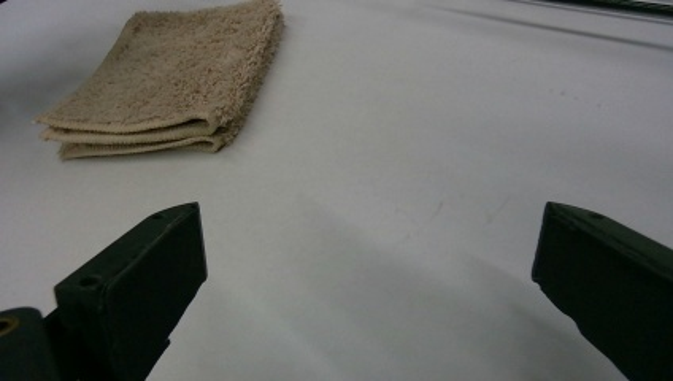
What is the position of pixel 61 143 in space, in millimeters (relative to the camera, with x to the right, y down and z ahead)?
(-182, -31, 227)

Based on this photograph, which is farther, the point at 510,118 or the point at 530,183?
the point at 510,118

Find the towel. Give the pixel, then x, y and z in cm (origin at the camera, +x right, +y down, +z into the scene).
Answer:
[175,72], at (-9.9, -7.3, 21.2)

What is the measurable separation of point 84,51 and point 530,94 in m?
0.353

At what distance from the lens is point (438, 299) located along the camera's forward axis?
0.117 m

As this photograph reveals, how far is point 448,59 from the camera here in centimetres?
18.6

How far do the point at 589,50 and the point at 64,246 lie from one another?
278 millimetres

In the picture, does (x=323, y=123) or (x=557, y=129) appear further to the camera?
(x=323, y=123)

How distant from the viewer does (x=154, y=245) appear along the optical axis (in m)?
0.069

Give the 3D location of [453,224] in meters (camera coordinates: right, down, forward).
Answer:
(0.045, 0.013, 0.131)

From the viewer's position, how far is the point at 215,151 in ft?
0.612

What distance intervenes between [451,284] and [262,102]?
0.144 meters

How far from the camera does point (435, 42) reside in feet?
0.646

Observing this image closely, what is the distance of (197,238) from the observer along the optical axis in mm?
87

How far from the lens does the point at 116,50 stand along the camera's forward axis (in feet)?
0.800

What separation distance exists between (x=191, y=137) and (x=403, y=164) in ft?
0.369

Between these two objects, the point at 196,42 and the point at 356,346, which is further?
the point at 196,42

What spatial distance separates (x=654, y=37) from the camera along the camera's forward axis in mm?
161
